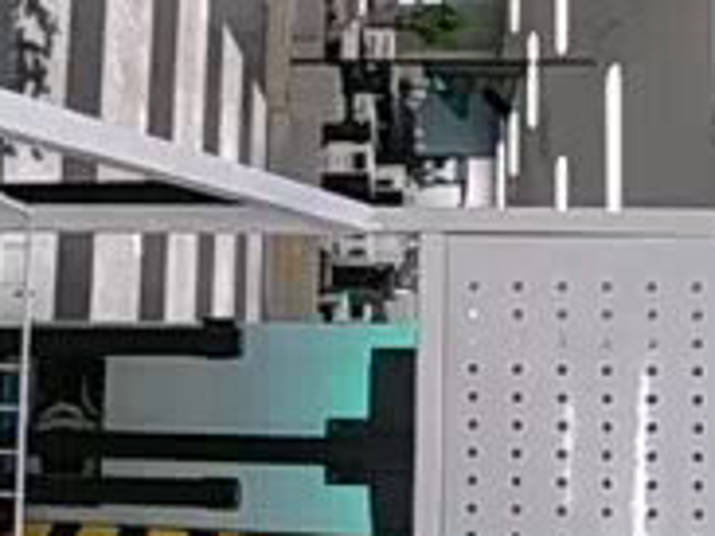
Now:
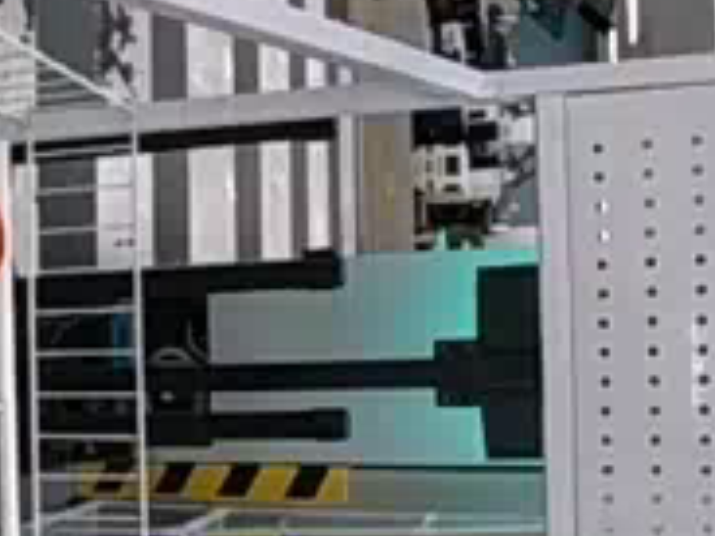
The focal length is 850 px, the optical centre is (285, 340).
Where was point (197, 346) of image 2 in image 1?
[91, 403]
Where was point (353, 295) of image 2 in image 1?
[250, 365]
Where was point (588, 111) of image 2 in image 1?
[466, 251]
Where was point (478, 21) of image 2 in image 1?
[389, 94]
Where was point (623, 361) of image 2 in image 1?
[488, 490]
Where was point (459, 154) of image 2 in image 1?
hidden
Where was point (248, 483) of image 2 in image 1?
out of view
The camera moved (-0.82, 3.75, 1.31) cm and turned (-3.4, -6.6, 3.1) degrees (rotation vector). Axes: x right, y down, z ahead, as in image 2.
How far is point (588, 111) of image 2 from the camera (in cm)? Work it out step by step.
Match in image 1: (466, 251)
Lens distortion: small
Corrected for the turn = (466, 251) rotated by (3.4, 6.6, -3.1) degrees = (567, 183)
Shift in y = 183 − 111 = 72 px
Pixels from centre = 183 − 340 = -157 px
Depth = (focal length × move down − pixels from centre × move ahead) / shift = (850 × 3.75 − (-157) × 1.31) / 72 = (3187.5 − (-205.67)) / 72 = 3393.17 / 72 = 47.1 cm
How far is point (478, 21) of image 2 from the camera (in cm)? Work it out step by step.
Match in image 1: (389, 94)
Lens distortion: small
Corrected for the turn = (389, 94) rotated by (3.4, 6.6, -3.1) degrees = (478, 24)
Shift in y = 24 − 21 = 3 px, too small to triangulate
Depth by eye ≈ 828.7 cm
